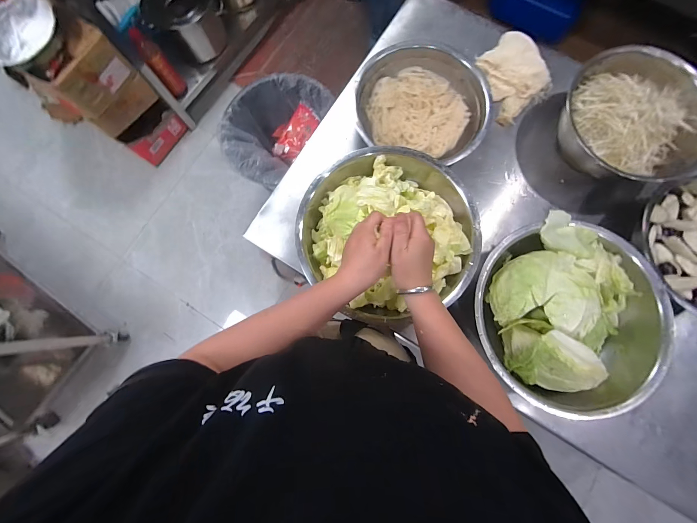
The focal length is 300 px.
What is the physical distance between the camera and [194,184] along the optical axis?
1.549m

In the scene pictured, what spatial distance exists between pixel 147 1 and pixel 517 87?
1.608 metres

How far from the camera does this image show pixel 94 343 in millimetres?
1363

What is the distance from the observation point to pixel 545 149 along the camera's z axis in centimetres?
71.2

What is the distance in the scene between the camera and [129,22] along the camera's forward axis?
1.350 meters

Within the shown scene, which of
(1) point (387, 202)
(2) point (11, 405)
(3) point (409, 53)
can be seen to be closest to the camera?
(1) point (387, 202)

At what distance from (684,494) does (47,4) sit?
2.234 metres

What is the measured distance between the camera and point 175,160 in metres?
1.572

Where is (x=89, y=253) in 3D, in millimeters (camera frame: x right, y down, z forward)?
(-1289, -42, 1473)

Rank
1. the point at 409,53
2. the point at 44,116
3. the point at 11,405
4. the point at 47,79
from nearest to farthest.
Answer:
the point at 409,53
the point at 47,79
the point at 11,405
the point at 44,116

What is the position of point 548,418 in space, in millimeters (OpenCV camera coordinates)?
(402, 314, 594)

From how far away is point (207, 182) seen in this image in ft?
5.056

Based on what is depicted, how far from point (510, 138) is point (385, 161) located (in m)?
0.349

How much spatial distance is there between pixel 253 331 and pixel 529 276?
0.478 m

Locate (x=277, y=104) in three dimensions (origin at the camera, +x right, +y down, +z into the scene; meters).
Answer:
(-0.284, -0.630, 1.192)

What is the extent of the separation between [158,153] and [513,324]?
1.768m

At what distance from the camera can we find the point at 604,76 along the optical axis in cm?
64.3

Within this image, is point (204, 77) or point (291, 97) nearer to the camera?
point (291, 97)

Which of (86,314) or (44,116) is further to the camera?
(44,116)

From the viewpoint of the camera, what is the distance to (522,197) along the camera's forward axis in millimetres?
688

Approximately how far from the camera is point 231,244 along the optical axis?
148.5 centimetres

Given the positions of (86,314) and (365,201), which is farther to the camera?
(86,314)

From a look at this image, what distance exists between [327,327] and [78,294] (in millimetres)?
1595
